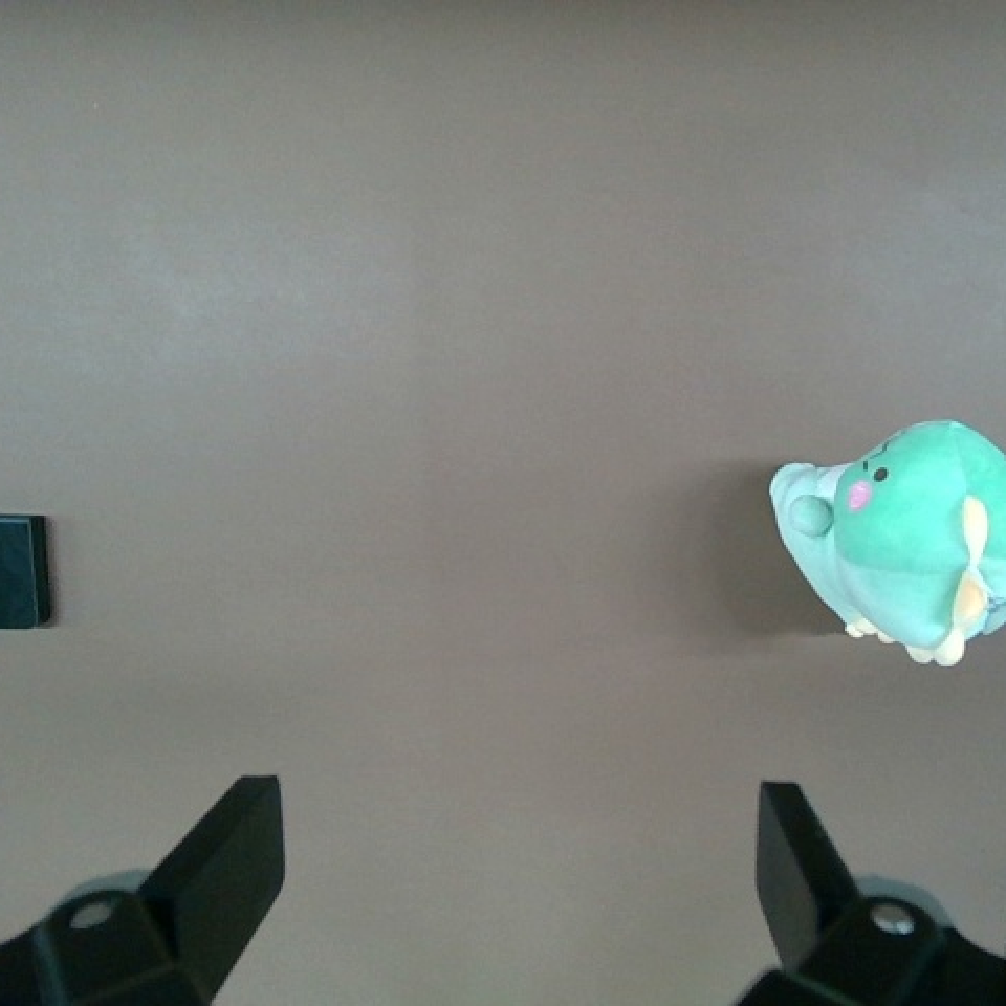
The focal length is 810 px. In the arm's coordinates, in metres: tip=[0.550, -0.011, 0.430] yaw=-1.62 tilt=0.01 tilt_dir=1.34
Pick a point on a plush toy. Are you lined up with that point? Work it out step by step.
Plush toy: pixel (914, 535)
Where the gripper would land: (569, 520)
Error right in the picture ~ 0.183 m
Error up in the picture ~ 0.013 m
Picture right, in the arm's axes = (cos(yaw), sin(yaw)) = (cos(-1.62), sin(-1.62)) = (-0.049, -0.999)
Picture up, in the arm's axes = (-sin(yaw), cos(yaw)) = (0.999, -0.049)
Move = error right * picture right + error up * picture up = 0.183 * (-0.049, -0.999) + 0.013 * (0.999, -0.049) = (0.004, -0.183) m
New position = tip + move = (0.550, -0.011) + (0.004, -0.183) = (0.554, -0.194) m
Length of the move = sqrt(0.004**2 + (-0.183)**2) = 0.183 m
Lined up (within 0.02 m)? 0.183 >= 0.02, so no
